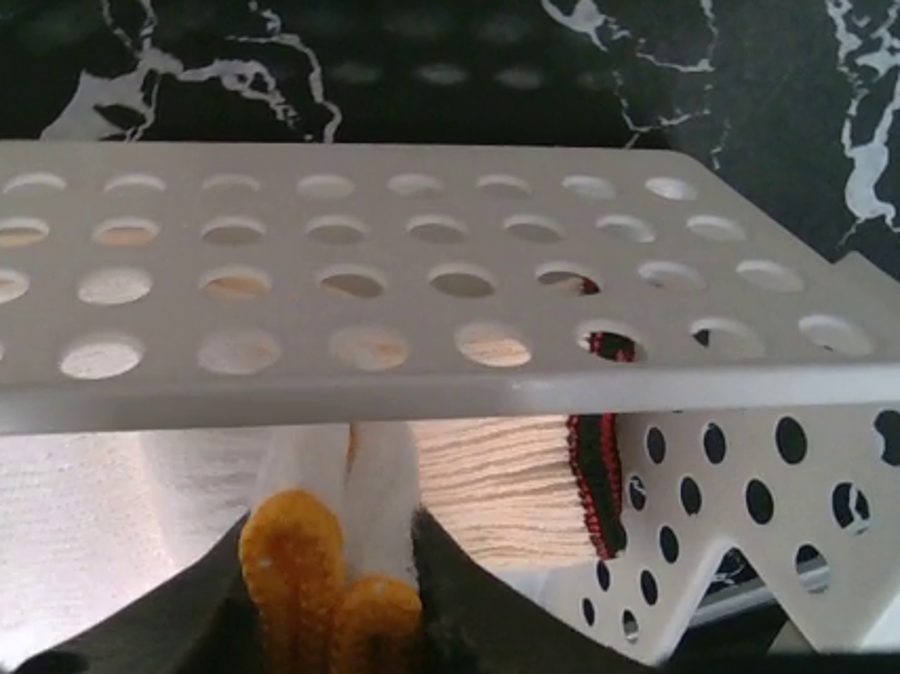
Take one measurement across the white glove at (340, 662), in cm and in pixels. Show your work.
Physical size: about 1.8 cm
Edge pixels: (260, 662), (418, 662)
Size in the image = 418 - 260 = 158 px
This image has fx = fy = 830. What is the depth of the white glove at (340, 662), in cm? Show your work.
Depth = focal length * physical size / size in the image = 830 * 1.8 / 158 = 9.5 cm
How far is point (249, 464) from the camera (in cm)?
16.8
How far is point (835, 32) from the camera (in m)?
0.150
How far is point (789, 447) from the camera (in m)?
0.142
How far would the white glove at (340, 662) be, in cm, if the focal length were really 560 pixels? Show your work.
Depth = focal length * physical size / size in the image = 560 * 1.8 / 158 = 6.4 cm
